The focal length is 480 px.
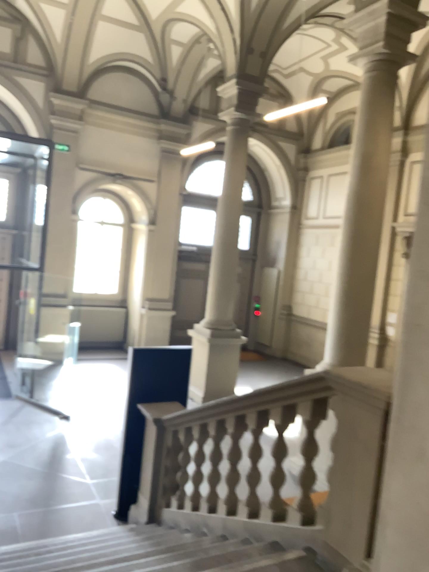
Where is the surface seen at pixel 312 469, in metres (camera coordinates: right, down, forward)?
(0.57, 1.09, 2.77)

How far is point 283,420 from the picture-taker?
10.3 ft

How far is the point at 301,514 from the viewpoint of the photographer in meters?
2.85

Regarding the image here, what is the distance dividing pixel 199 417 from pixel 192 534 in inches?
33.6

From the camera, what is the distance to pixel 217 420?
3719 mm

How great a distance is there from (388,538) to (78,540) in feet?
8.94

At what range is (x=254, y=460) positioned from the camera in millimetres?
3391

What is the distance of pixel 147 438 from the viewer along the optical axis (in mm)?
4777

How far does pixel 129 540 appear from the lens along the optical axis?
11.7ft

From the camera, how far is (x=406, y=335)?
5.87ft

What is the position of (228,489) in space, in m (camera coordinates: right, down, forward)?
(0.11, 1.58, 3.63)

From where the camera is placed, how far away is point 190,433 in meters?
4.16

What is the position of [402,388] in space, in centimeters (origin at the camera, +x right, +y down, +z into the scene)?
(71, 41, 182)

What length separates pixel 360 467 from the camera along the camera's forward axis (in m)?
2.33
